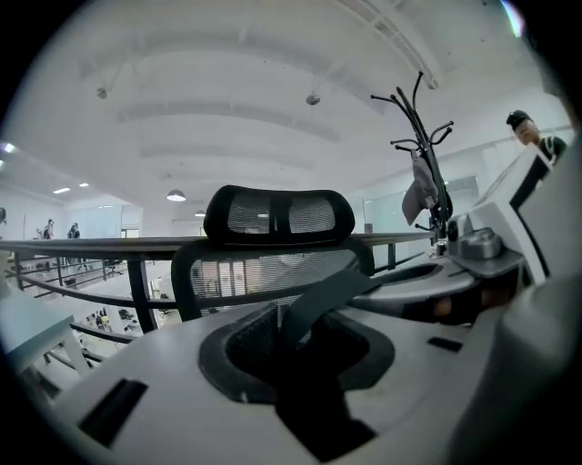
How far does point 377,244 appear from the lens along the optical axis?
735 millimetres

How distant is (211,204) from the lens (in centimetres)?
24.8

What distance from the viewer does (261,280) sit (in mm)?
307

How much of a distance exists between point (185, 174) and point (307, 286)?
4744mm

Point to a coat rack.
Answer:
(420,155)

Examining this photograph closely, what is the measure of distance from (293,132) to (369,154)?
1.864m

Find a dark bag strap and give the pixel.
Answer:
(329, 290)

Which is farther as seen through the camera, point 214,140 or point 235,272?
point 214,140

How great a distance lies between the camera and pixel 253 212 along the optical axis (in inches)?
12.53

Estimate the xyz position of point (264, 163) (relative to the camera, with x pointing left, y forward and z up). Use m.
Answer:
(0.822, 3.660, 1.983)

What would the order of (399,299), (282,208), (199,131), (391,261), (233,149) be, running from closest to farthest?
(399,299)
(282,208)
(391,261)
(199,131)
(233,149)

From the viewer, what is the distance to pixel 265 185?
4555 millimetres

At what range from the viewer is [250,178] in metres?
4.111

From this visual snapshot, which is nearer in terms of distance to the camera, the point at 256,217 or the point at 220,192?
the point at 220,192

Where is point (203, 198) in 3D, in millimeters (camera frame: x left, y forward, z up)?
(3251, 4398, 1248)

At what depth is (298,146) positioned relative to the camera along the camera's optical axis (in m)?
3.201

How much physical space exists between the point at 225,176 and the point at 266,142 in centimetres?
173.2

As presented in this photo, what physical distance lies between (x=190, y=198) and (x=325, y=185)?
471.6cm

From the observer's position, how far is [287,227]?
34.3 cm
